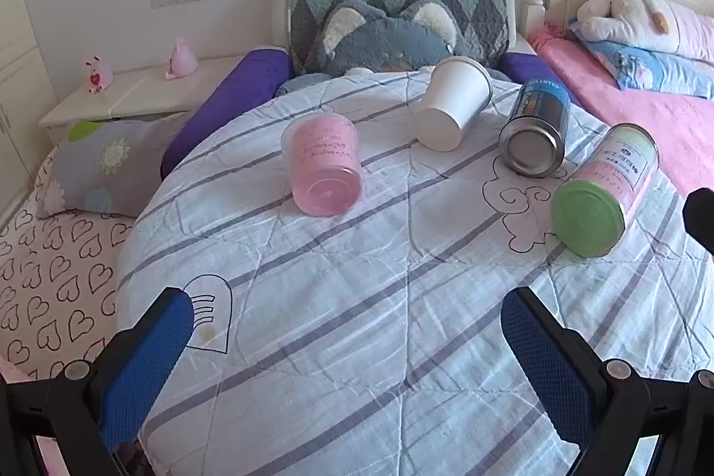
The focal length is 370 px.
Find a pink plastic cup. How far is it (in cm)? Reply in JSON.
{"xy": [323, 166], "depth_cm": 27.5}
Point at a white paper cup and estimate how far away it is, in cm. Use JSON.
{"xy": [453, 105], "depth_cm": 33.8}
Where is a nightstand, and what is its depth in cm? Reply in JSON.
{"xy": [135, 93], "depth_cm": 118.9}
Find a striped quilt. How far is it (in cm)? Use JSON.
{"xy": [353, 329], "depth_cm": 22.0}
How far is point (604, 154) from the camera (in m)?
0.241
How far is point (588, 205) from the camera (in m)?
0.225
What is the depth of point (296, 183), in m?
0.281
